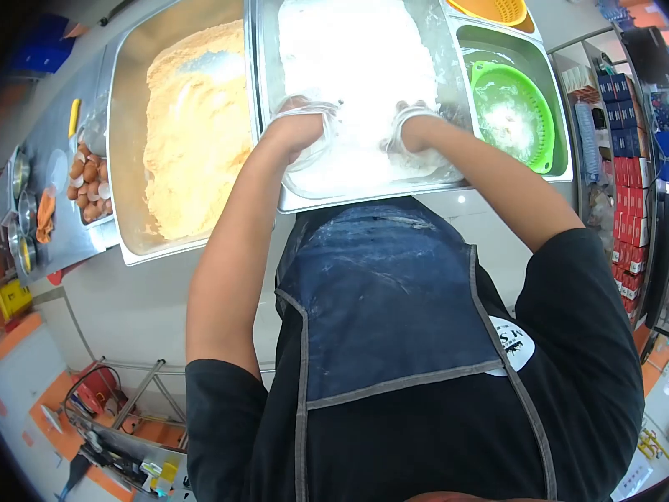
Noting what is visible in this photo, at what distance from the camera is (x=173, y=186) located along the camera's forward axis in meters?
0.46

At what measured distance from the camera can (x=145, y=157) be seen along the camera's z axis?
421 mm

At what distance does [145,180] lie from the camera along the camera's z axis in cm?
42.6

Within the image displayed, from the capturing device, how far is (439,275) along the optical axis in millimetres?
289

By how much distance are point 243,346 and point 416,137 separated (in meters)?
0.37

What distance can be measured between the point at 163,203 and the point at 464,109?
1.997ft

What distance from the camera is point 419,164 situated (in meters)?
0.47

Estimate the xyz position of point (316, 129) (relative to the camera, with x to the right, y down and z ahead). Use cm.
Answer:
(-2.3, -14.5, 28.1)

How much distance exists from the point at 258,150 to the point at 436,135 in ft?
0.80

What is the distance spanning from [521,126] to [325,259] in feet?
1.52

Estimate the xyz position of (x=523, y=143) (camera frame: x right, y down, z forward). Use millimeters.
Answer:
(374, -220, 376)

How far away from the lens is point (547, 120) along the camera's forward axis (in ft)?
1.11

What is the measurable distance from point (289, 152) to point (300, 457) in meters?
0.30

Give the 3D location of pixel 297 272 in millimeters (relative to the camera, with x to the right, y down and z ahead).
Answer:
(-53, 30, 358)

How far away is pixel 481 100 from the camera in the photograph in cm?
35.9

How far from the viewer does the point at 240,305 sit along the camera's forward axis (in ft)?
0.89

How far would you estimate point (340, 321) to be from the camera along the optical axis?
26.0 cm
